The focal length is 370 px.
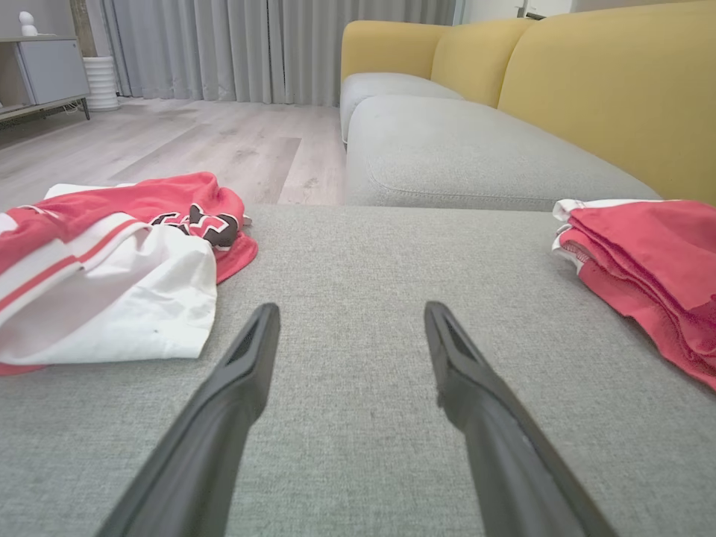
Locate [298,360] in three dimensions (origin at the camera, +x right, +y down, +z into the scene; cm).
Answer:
(-3.2, 5.0, 19.4)

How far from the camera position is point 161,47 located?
3.122m

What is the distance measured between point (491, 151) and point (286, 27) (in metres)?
3.157

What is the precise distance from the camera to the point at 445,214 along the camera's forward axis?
0.394 metres

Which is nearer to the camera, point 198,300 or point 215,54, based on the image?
point 198,300

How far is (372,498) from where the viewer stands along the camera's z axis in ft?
0.455

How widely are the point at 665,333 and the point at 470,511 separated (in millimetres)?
168

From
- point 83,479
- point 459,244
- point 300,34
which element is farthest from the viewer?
point 300,34

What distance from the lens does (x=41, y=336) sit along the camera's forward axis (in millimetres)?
164

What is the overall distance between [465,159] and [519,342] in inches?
20.31

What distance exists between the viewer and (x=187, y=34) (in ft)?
10.146

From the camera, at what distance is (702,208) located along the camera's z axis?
277mm

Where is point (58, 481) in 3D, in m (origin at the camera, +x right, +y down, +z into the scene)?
(-0.121, 0.086, 0.136)

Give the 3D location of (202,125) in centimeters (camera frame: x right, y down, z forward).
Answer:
(-103.7, -95.4, 243.5)

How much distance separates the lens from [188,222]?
0.270 m

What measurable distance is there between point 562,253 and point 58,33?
3.525 metres

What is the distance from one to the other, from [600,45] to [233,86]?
3138 millimetres

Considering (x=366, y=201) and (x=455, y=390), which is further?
(x=366, y=201)

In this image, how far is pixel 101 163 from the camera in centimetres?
164.9

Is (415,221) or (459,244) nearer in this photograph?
(459,244)

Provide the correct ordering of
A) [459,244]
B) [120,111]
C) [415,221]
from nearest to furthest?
1. [459,244]
2. [415,221]
3. [120,111]

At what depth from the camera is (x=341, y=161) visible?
6.207ft

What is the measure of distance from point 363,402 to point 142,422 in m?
0.102
